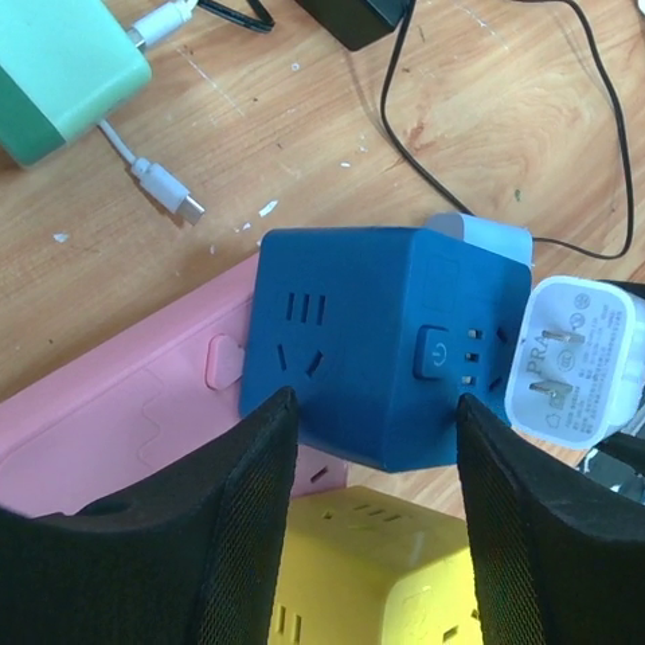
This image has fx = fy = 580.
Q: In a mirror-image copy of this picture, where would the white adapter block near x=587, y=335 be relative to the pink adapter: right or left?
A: left
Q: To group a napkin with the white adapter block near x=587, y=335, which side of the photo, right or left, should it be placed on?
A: right
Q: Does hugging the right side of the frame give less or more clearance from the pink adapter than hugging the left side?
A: more
